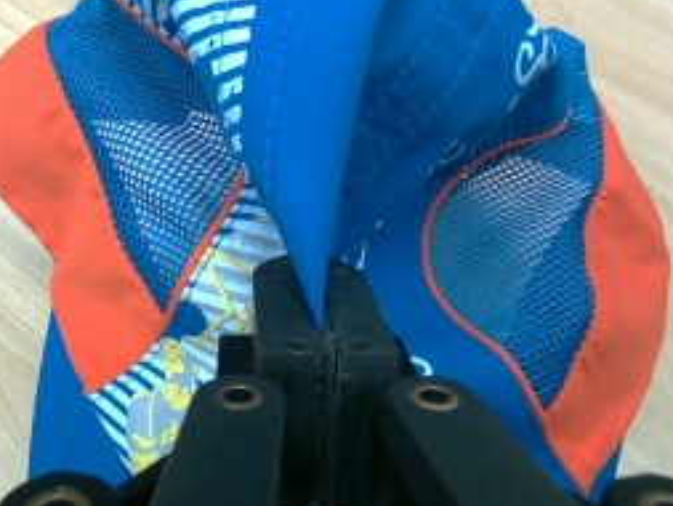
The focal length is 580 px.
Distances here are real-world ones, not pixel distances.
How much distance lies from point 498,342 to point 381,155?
0.051 metres

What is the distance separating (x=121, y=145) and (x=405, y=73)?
2.94 inches

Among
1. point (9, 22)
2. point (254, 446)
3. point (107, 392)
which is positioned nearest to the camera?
point (254, 446)

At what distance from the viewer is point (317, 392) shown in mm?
82

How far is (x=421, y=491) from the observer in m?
0.063

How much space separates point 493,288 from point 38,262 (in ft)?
0.593

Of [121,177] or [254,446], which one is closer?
[254,446]

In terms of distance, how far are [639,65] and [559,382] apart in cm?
19.9

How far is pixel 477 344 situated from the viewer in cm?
13.8

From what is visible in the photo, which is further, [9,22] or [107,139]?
[9,22]

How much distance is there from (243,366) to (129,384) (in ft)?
0.189

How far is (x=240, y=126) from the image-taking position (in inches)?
4.01

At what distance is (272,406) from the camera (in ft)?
0.223

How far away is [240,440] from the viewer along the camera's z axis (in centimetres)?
6.1

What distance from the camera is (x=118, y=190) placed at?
0.146 metres

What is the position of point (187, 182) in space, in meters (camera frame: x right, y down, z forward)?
(-0.038, -0.018, 0.142)

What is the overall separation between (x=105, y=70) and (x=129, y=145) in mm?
23

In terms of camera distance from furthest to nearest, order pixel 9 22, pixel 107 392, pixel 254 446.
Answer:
pixel 9 22, pixel 107 392, pixel 254 446

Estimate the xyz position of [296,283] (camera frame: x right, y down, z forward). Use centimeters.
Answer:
(-0.8, 0.6, 10.8)

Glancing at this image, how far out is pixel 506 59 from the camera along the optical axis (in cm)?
13.3

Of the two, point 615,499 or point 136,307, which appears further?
point 136,307

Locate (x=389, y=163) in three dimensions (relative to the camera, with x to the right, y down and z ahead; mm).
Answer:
(12, -21, 140)

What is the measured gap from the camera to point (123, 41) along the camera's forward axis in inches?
5.81
